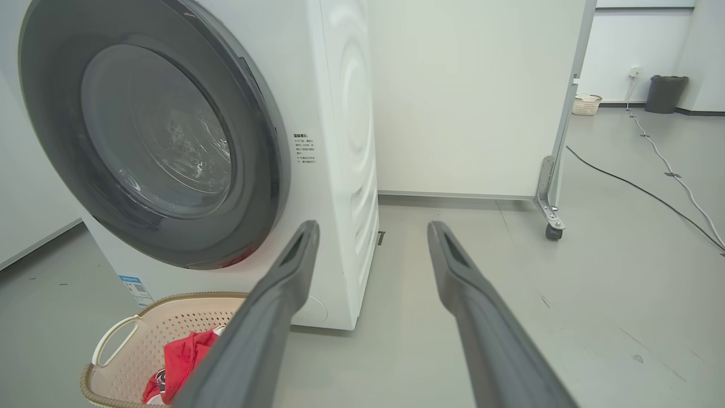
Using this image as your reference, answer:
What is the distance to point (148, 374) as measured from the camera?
0.52 metres

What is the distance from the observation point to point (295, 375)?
1.802 feet

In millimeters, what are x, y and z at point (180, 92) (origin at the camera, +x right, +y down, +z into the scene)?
(-285, -210, 426)

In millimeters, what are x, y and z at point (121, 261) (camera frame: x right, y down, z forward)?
(-545, 80, 611)

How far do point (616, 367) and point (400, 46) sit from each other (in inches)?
38.66

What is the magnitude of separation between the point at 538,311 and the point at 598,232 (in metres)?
0.47

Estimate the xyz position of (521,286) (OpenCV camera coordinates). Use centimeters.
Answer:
(41.5, 15.7, 71.3)

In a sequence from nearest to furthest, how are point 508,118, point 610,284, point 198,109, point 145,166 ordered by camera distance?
1. point 198,109
2. point 145,166
3. point 610,284
4. point 508,118

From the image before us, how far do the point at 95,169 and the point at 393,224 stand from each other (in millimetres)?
820

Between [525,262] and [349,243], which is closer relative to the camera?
[349,243]

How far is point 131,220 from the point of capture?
20.53 inches

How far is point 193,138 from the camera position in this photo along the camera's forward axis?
18.94 inches

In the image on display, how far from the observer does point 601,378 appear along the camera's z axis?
492 mm

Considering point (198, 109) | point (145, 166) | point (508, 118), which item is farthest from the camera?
point (508, 118)

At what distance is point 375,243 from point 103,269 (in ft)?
3.05

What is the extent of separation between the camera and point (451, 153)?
0.99 m

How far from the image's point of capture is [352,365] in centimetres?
55.8

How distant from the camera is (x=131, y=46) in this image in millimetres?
370

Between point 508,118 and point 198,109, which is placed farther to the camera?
point 508,118

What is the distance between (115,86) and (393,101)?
0.75 m

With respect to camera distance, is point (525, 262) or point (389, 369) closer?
point (389, 369)

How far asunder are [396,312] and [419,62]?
0.77 m

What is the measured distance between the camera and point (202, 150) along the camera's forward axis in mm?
489
